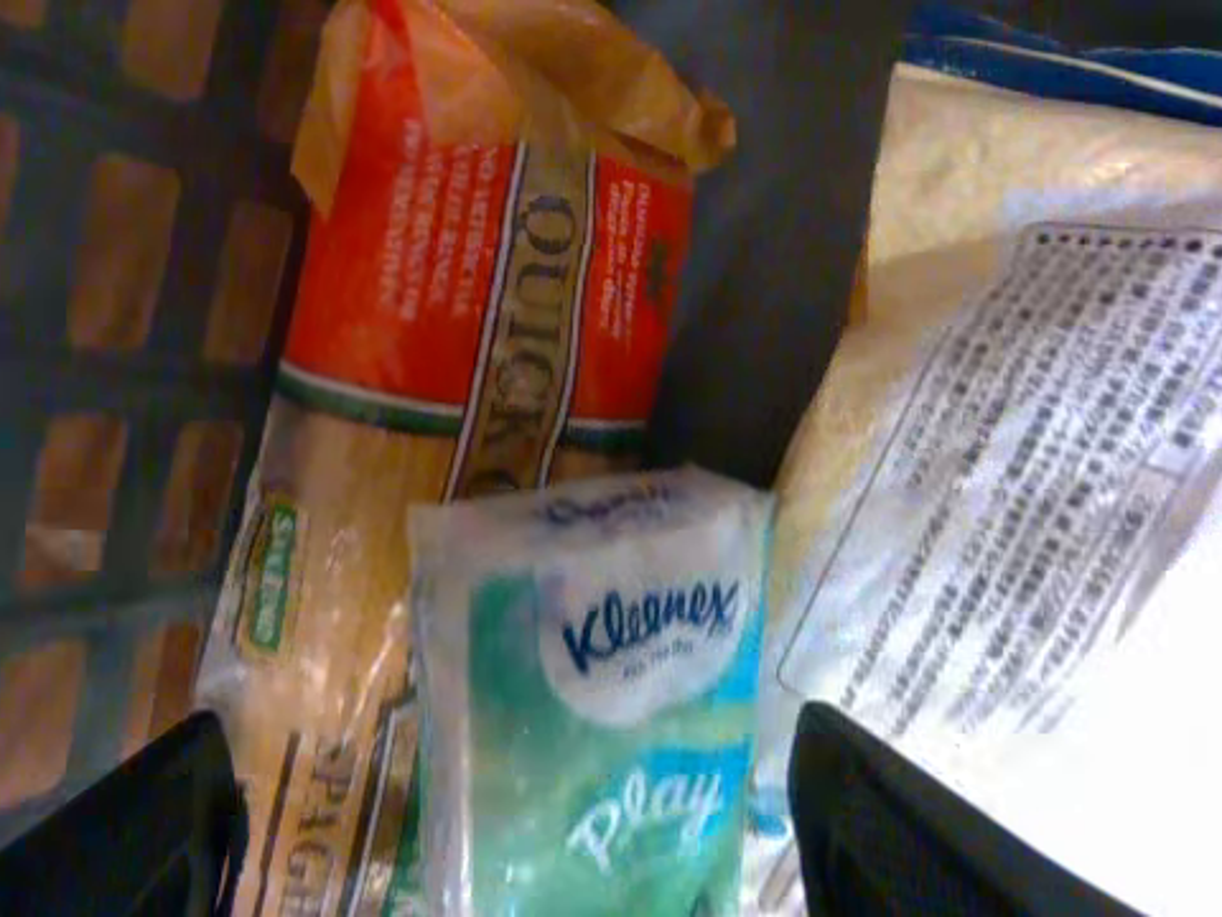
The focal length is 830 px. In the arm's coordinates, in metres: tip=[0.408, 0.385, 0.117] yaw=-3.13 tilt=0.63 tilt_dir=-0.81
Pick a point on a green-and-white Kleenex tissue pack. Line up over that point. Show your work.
Green-and-white Kleenex tissue pack: at (579, 691)
Spot straight below the gripper: (582, 703)
Offset right in the picture ~ -0.001 m
Offset up in the picture ~ 0.002 m
Picture right, in the arm's axes = (cos(yaw), sin(yaw)) = (cos(-3.13), sin(-3.13)) = (-1.000, -0.012)
Picture up, in the arm's axes = (-sin(yaw), cos(yaw)) = (0.012, -1.000)
Move = offset right * picture right + offset up * picture up = -0.001 * (-1.000, -0.012) + 0.002 * (0.012, -1.000) = (0.001, -0.002) m
Goal = tip + move = (0.408, 0.385) + (0.001, -0.002) = (0.409, 0.383) m
Distance to move = sqrt(0.001**2 + (-0.002)**2) = 0.002 m
Lined up already (within 0.02 m)? 0.002 < 0.02, so yes
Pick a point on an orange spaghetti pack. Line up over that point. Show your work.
Orange spaghetti pack: at (464, 284)
Spot straight below the gripper: (582, 703)
Offset right in the picture ~ -0.024 m
Offset up in the picture ~ 0.062 m
Picture right, in the arm's axes = (cos(yaw), sin(yaw)) = (cos(-3.13), sin(-3.13)) = (-1.000, -0.012)
Picture up, in the arm's axes = (-sin(yaw), cos(yaw)) = (0.012, -1.000)
Move = offset right * picture right + offset up * picture up = -0.024 * (-1.000, -0.012) + 0.062 * (0.012, -1.000) = (0.025, -0.062) m
Goal = tip + move = (0.408, 0.385) + (0.025, -0.062) = (0.433, 0.323) m
Distance to move = sqrt(0.025**2 + (-0.062)**2) = 0.067 m
Lined up already (within 0.02 m)? 0.067 >= 0.02, so no
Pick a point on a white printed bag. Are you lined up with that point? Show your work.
White printed bag: at (1075, 459)
Spot straight below the gripper: (582, 703)
Offset right in the picture ~ 0.061 m
Offset up in the picture ~ 0.035 m
Picture right, in the arm's axes = (cos(yaw), sin(yaw)) = (cos(-3.13), sin(-3.13)) = (-1.000, -0.012)
Picture up, in the arm's axes = (-sin(yaw), cos(yaw)) = (0.012, -1.000)
Move = offset right * picture right + offset up * picture up = 0.061 * (-1.000, -0.012) + 0.035 * (0.012, -1.000) = (-0.061, -0.036) m
Goal = tip + move = (0.408, 0.385) + (-0.061, -0.036) = (0.347, 0.349) m
Distance to move = sqrt((-0.061)**2 + (-0.036)**2) = 0.071 m
Lined up (within 0.02 m)? 0.071 >= 0.02, so no
